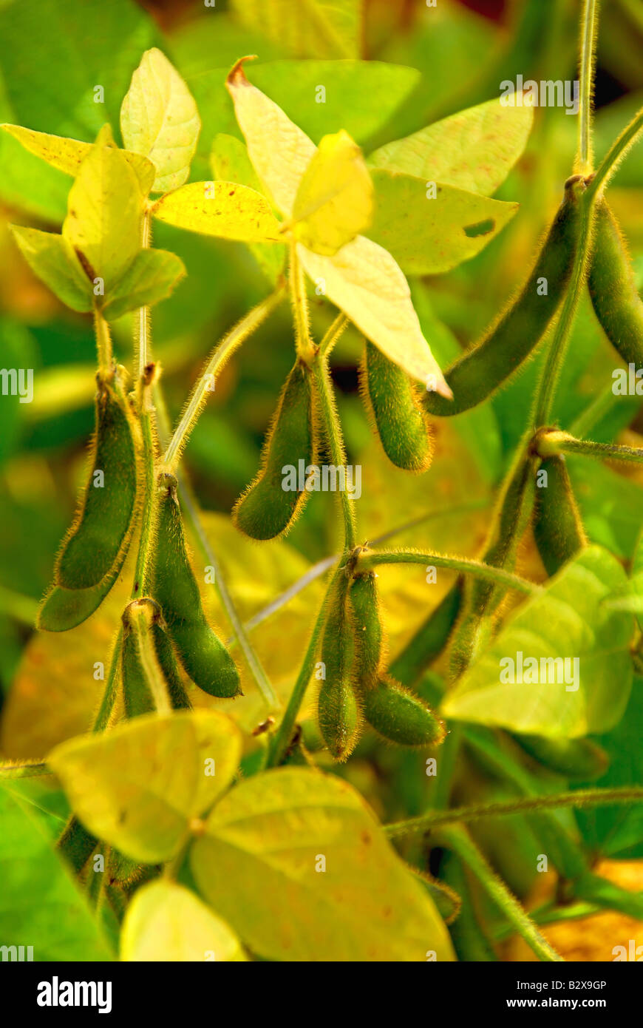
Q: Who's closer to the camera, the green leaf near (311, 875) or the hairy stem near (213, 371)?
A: The green leaf.
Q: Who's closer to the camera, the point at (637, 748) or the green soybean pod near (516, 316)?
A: The green soybean pod near (516, 316).
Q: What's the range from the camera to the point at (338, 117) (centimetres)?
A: 34.9 cm.
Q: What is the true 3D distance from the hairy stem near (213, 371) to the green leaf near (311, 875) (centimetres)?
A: 9.4 cm.
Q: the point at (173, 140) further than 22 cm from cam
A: Yes.
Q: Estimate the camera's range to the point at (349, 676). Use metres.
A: 0.277 m.
